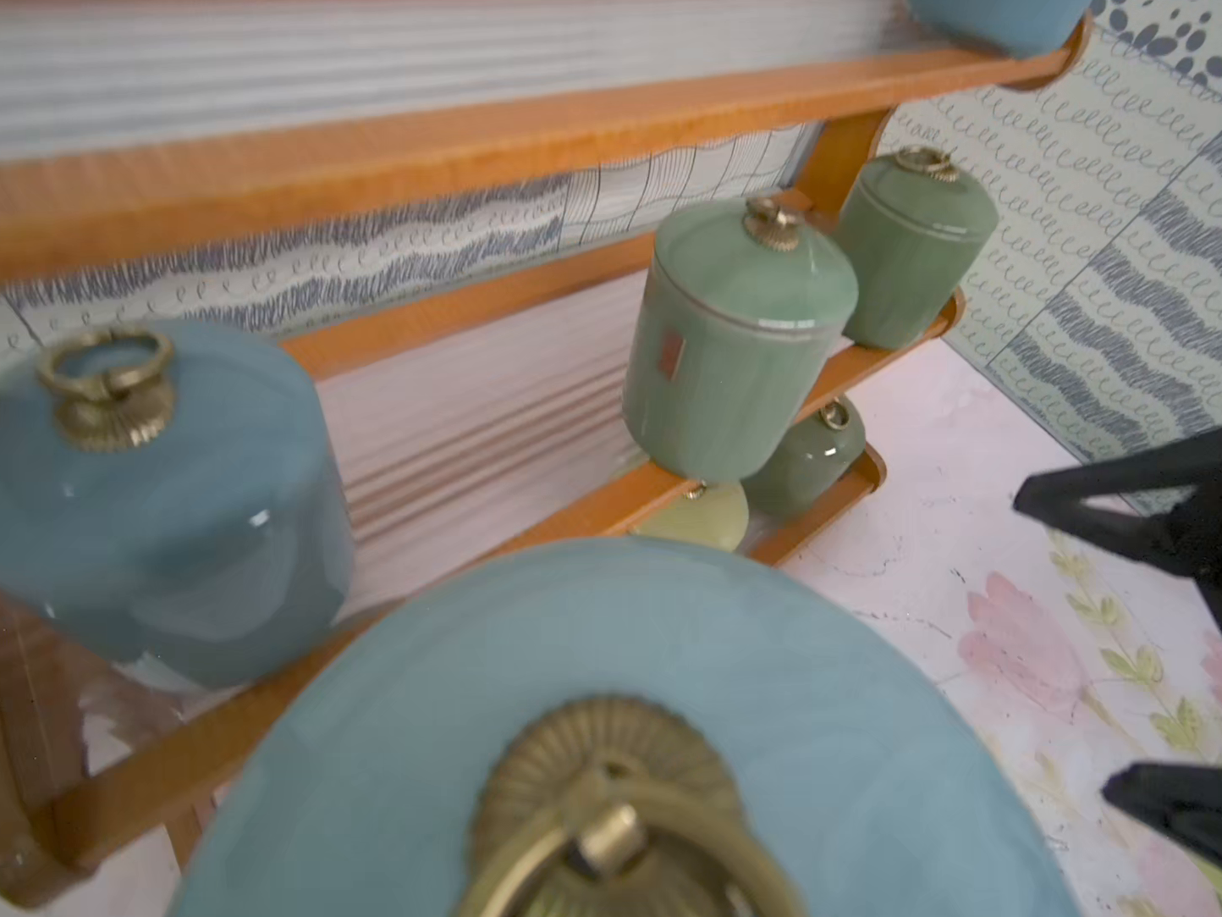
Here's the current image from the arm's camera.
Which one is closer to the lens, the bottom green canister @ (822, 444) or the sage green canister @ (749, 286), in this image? sage green canister
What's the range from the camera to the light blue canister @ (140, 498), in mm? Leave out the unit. 120
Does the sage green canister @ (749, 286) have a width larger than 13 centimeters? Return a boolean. false
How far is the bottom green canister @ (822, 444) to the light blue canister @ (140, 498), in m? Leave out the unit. 0.350
